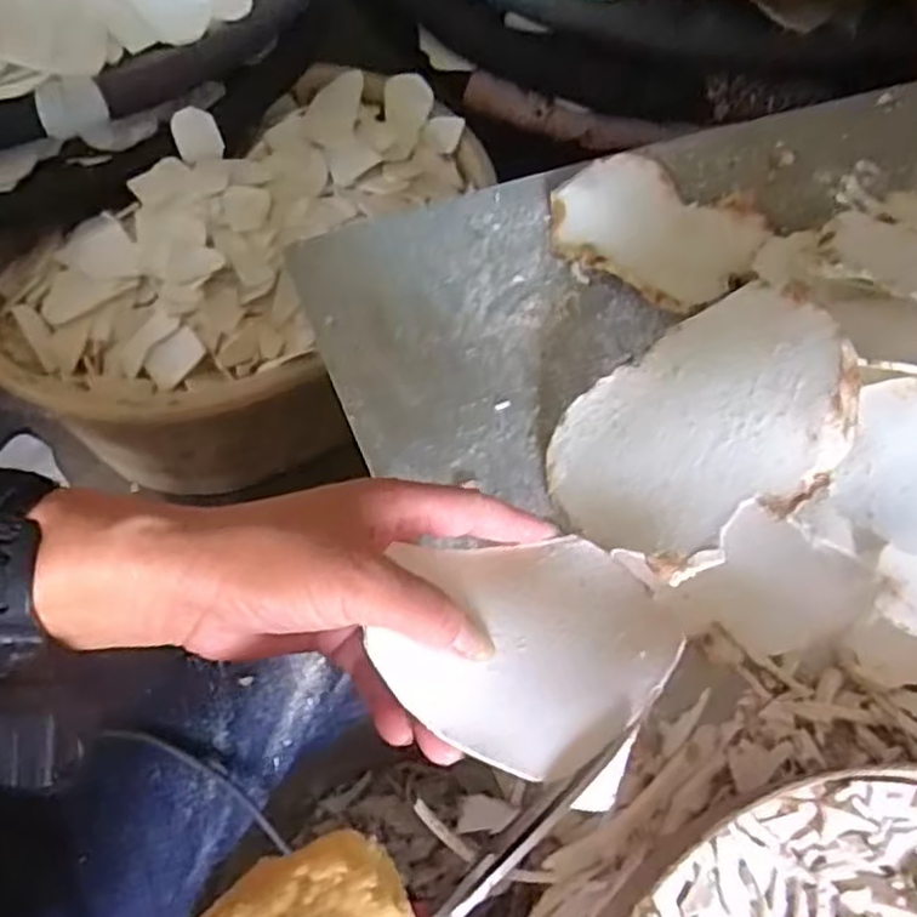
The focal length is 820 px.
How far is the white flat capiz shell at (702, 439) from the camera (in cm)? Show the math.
Opposite edges: (569, 524), (846, 338)
Real size ~ 15.9 cm
Size in the image = sqrt((846 - 569)**2 + (524 - 338)**2) = 334 px
Distance from the camera = focal length * real size / size in the image = 820 * 15.9 / 334 = 39.0 cm
